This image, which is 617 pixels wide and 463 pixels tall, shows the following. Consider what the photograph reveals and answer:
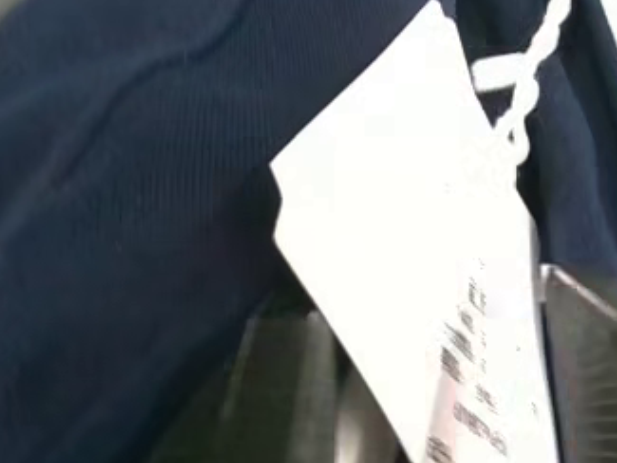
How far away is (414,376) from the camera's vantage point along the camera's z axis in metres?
0.085

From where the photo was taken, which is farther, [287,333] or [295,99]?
[295,99]

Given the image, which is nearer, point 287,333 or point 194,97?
point 287,333

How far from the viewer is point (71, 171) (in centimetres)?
9.8

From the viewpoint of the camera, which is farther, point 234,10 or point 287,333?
point 234,10

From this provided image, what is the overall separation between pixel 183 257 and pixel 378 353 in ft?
0.100

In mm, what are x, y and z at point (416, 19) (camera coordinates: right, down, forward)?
(16, -32, 111)

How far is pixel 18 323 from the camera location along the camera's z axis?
0.094 meters

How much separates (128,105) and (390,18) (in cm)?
4.1

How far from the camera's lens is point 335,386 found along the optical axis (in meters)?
0.077

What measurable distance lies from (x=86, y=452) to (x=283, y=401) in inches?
1.27

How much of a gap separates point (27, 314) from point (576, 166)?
0.083 meters

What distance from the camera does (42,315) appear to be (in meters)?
0.094

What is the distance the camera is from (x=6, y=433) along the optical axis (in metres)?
0.091

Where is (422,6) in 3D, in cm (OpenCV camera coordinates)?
(1.8, -3.5, 11.5)

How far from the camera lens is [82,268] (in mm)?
96

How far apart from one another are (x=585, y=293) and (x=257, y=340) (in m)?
0.037

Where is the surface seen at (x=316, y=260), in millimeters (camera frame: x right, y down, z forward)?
(1, 3, 80)

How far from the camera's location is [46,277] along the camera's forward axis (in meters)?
0.095

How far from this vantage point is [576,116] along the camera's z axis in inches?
4.84

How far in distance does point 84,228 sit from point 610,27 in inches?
3.63
